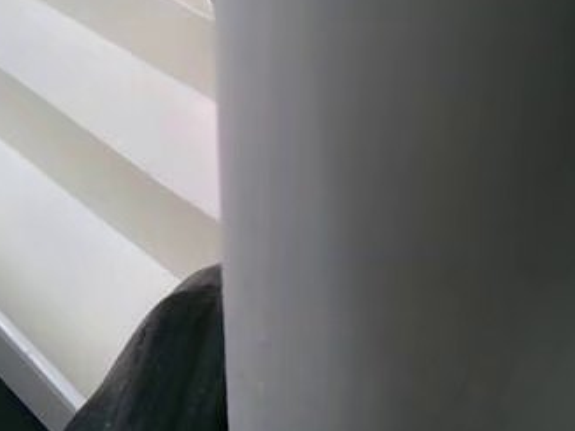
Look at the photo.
**Question:** Estimate the distance from the camera to point (528, 79). Measure in mm. Digits only.
**Answer:** 43

**Question:** For this photo, is point (507, 158) or point (193, 332) closer to the camera?
**Answer:** point (507, 158)

**Question:** Let me know the depth of point (521, 219). Measure in mm. Digits only.
**Answer:** 47

**Question:** At what distance from the camera does point (153, 384) appear (mm)? Digits only.
**Answer:** 62

**Question:** How far is point (193, 332) located from point (412, 4) (mm)? Digits only.
**Answer:** 38

**Question:** distance from camera to point (170, 389) (mm)? Digits only.
**Answer:** 62

**Question:** Point (412, 4) is how far from the camera (mm)? Digits only.
**Answer:** 44

